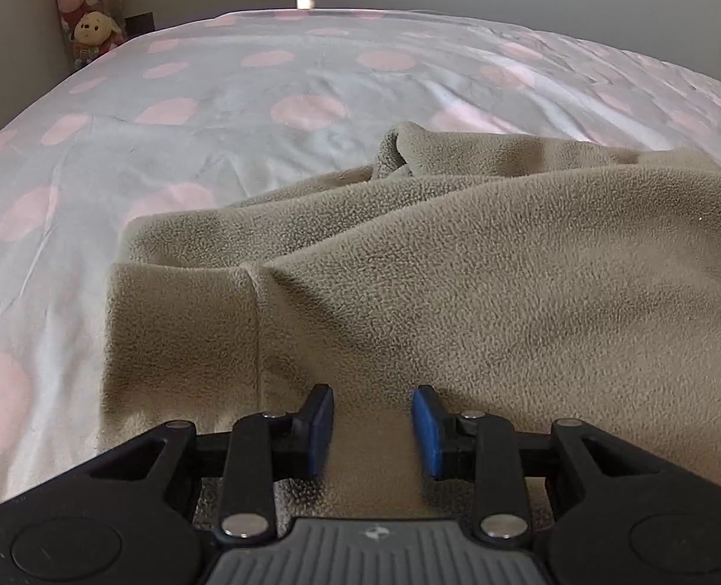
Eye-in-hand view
Give me the depth of the surface at column 106, row 108. Use cm. roughly 43.2 cm
Report the depth value at the surface at column 705, row 260. Use cm. roughly 14.9 cm
Need to know if the surface at column 450, row 91 is further from the camera than the surface at column 204, row 235. yes
Tell me the distance from the viewpoint to the surface at column 710, row 305. Use cm. roughly 13.6 cm
Is the distance from the camera to the surface at column 91, row 321 smaller than the distance from the camera to the surface at column 308, row 86? yes
Not the pixel distance, the real one: how far is the surface at column 705, row 260 from the surface at column 204, row 235, in cm? roughly 23.5 cm
What distance separates the surface at column 308, row 86 from the surface at column 450, row 91, in cm? roughly 14.7 cm
